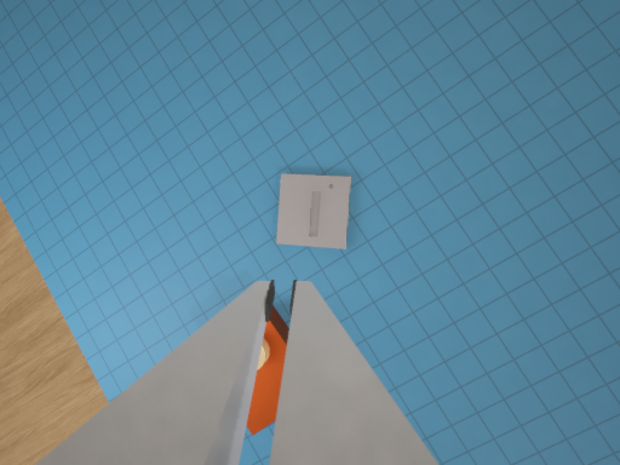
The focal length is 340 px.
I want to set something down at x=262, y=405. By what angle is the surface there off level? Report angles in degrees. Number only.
0

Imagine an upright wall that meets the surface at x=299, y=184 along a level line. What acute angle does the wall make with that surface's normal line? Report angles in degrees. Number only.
0

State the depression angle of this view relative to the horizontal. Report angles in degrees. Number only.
80

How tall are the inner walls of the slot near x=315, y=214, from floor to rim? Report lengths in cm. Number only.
0.4

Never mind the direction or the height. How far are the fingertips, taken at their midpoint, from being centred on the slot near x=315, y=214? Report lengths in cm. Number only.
5.2

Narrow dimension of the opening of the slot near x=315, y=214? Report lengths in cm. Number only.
1.0

